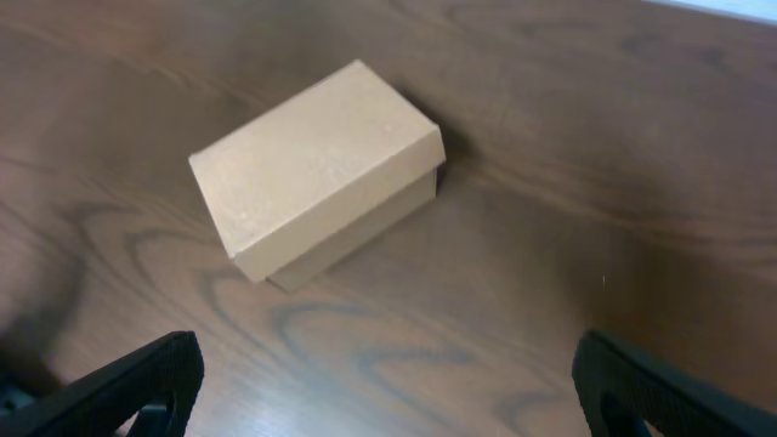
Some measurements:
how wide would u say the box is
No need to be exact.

193 mm.

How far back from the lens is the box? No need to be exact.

324 mm.

